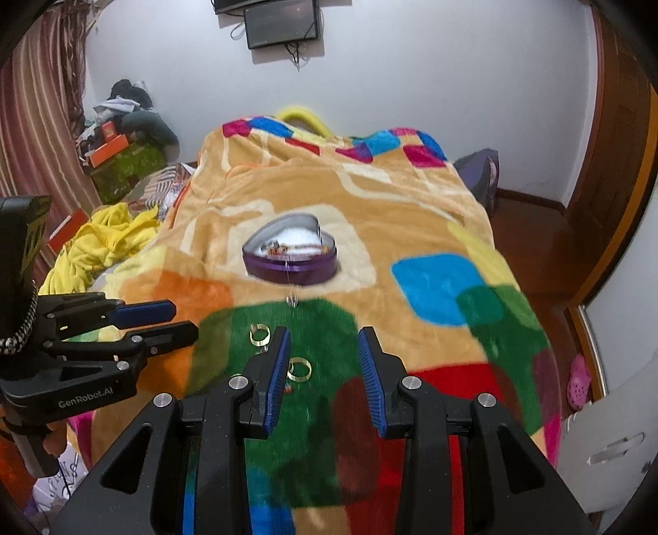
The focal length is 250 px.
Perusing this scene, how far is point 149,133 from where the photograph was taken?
4.043 feet

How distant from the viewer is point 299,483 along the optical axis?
124 mm

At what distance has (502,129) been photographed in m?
1.085

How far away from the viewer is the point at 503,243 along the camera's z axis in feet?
3.754

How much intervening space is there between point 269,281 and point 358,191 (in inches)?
8.04

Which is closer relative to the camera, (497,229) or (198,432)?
(198,432)

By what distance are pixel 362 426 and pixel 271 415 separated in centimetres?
11.3

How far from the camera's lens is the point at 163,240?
1.168 ft

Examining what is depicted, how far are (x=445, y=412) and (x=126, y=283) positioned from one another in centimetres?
30.8

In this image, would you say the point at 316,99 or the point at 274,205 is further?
the point at 316,99

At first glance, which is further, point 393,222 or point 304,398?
point 393,222

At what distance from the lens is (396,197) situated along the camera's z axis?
37.2cm

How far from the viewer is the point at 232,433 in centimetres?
5.5

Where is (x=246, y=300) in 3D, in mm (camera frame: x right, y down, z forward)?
(-77, 29, 253)

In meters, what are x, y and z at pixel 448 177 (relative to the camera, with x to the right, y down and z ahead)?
(0.337, -0.251, 0.578)

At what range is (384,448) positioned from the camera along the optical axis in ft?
0.450

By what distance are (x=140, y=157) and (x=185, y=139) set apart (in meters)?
0.349

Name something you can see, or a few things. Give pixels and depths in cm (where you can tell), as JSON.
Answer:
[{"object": "wall-mounted screen", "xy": [282, 22]}, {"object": "bright patchwork fleece blanket", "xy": [432, 230], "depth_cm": 30.5}]
